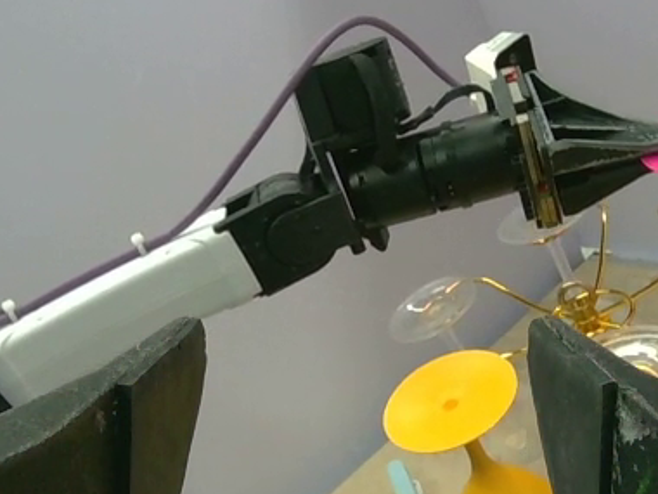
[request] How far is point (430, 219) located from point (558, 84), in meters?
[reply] approximately 0.264 meters
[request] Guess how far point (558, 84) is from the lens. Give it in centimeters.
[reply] approximately 95.0 centimeters
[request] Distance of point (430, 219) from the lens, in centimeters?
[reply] approximately 98.2 centimeters
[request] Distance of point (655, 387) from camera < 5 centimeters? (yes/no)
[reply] no
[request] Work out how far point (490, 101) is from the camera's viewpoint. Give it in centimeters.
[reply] approximately 45.9 centimeters
